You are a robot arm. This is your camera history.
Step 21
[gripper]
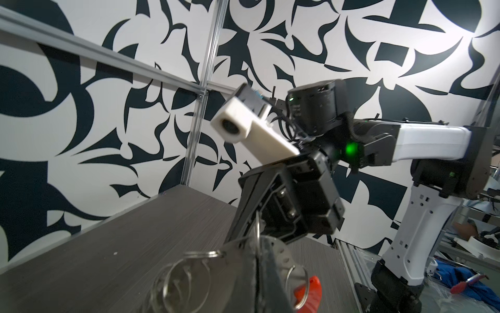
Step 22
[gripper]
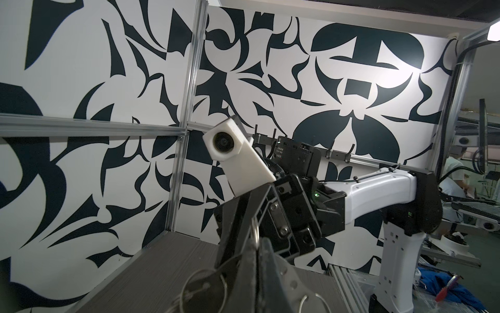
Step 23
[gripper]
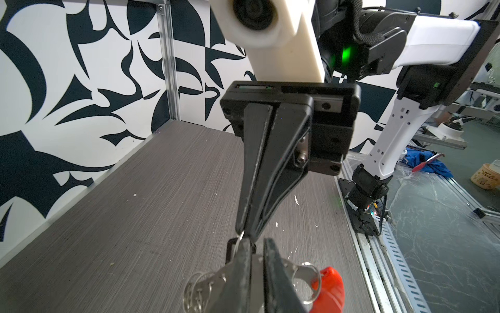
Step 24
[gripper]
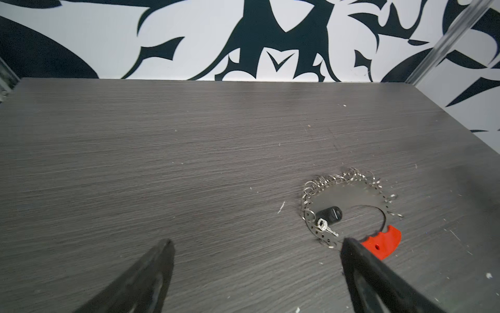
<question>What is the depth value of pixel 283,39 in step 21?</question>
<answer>It's 0.708 m away.</answer>
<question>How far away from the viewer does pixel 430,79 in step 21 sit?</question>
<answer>Roughly 0.611 m.</answer>
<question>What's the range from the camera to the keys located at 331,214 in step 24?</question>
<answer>Close to 0.281 m.</answer>
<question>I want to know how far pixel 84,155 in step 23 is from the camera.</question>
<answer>About 0.463 m.</answer>
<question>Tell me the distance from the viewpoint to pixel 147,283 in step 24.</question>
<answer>0.075 m.</answer>
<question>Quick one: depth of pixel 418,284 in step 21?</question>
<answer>Looks like 0.375 m.</answer>
